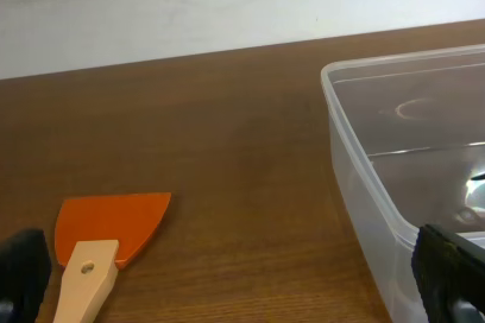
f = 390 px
**Question:** Which side of the gripper, from the camera's view, would an incorrect description put the screwed cream handle on, left or right?
**Answer:** right

**Question:** In the camera image, with column numbers increasing rightward, does the screwed cream handle have a larger or smaller column number than the gripper?
**Answer:** smaller

**Question:** Panning which way, right or left, would carry the container at (x=445, y=114) out of view before it ever reaches the centre?
**Answer:** left

